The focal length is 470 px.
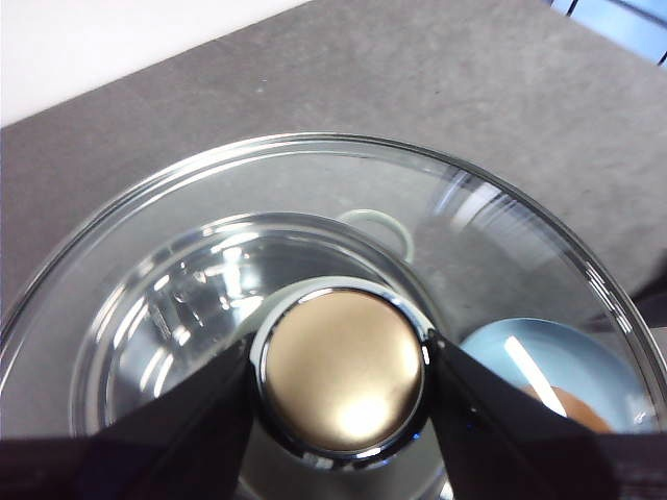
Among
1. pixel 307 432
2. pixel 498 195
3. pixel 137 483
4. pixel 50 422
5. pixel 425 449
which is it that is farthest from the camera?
pixel 50 422

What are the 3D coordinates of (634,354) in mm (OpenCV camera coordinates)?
(107, 38, 173)

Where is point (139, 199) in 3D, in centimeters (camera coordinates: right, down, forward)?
(-8.3, -2.1, 19.6)

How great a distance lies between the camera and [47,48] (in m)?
0.558

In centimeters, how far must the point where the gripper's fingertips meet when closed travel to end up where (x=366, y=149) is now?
11.1

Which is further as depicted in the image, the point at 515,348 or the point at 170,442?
the point at 515,348

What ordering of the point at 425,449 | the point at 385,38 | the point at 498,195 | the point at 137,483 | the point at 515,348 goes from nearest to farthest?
1. the point at 137,483
2. the point at 425,449
3. the point at 498,195
4. the point at 515,348
5. the point at 385,38

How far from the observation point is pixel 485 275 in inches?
20.24

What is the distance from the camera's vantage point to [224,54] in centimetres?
70.0

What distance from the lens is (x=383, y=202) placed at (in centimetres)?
54.5

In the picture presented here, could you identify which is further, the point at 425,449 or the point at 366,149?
the point at 366,149

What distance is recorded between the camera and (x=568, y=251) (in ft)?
0.645

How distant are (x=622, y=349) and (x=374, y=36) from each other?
69.9 cm

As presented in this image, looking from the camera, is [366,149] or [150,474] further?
[366,149]

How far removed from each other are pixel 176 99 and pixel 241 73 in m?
0.102

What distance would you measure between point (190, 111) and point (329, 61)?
0.227 metres

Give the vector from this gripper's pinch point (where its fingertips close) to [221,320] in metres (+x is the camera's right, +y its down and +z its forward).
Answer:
(-0.047, 0.001, 0.054)

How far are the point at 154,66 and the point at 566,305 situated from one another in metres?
0.619

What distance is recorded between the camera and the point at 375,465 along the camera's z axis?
104 mm

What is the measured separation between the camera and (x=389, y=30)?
2.546 ft

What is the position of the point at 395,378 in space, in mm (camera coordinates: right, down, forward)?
(12, 29, 108)

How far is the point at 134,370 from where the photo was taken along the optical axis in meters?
0.175

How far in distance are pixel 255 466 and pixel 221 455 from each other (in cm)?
3.4

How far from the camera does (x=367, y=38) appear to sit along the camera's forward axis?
758mm

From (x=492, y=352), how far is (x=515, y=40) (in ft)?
1.895

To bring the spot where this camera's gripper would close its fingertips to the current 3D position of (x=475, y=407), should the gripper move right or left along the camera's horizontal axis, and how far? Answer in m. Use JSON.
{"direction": "right", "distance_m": 0.025}

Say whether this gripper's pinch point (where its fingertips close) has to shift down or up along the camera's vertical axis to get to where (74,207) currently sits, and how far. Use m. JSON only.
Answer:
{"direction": "up", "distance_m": 0.074}
